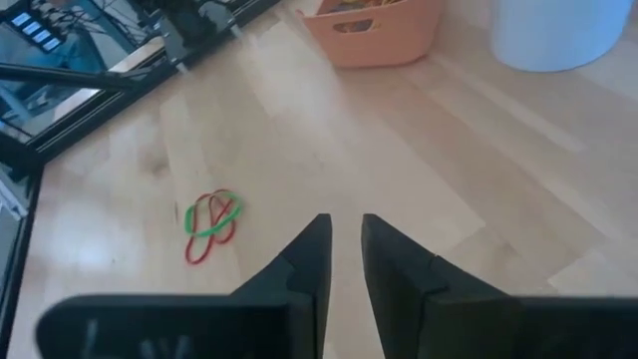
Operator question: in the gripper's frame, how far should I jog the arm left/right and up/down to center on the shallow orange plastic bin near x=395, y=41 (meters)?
right 0.066 meters and up 0.070 meters
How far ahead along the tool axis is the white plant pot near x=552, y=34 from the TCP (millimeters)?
168 millimeters
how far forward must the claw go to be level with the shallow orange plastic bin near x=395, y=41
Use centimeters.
24.9 centimeters
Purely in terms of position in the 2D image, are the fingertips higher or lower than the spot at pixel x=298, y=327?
higher
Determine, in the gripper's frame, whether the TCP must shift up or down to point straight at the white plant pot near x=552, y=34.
up
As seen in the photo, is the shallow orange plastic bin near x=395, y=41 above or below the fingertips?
above
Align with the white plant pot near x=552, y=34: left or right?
right
